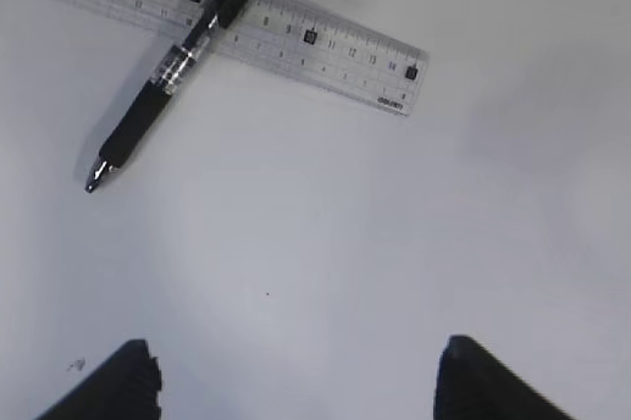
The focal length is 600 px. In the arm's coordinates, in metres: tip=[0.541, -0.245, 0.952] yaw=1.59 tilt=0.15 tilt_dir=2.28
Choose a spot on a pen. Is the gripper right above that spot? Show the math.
Pen: pixel (222, 5)
Where the gripper would land: (245, 173)
Error right in the image ≈ -0.008 m
Error up in the image ≈ 0.070 m
Image right, in the arm's axes = (cos(yaw), sin(yaw)) = (cos(1.59), sin(1.59)) = (-0.019, 1.000)
Image up, in the arm's axes = (-sin(yaw), cos(yaw)) = (-1.000, -0.019)
Move = error right × image right + error up × image up = -0.008 × (-0.019, 1.000) + 0.070 × (-1.000, -0.019) = (-0.070, -0.009) m
New position = tip + move = (0.541, -0.245) + (-0.070, -0.009) = (0.471, -0.254) m
Distance to move = √((-0.070)² + (-0.009)²) = 0.071 m
Lined up (within 0.02 m)? 0.071 ≥ 0.02, so no
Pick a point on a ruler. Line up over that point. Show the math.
Ruler: pixel (282, 36)
Where the gripper would land: (245, 173)
Error right in the image ≈ 0.018 m
Error up in the image ≈ 0.059 m
Image right, in the arm's axes = (cos(yaw), sin(yaw)) = (cos(1.59), sin(1.59)) = (-0.019, 1.000)
Image up, in the arm's axes = (-sin(yaw), cos(yaw)) = (-1.000, -0.019)
Move = error right × image right + error up × image up = 0.018 × (-0.019, 1.000) + 0.059 × (-1.000, -0.019) = (-0.059, 0.017) m
New position = tip + move = (0.541, -0.245) + (-0.059, 0.017) = (0.482, -0.228) m
Distance to move = √((-0.059)² + 0.017²) = 0.061 m
Lined up before the move (within 0.02 m)? 0.061 ≥ 0.02, so no
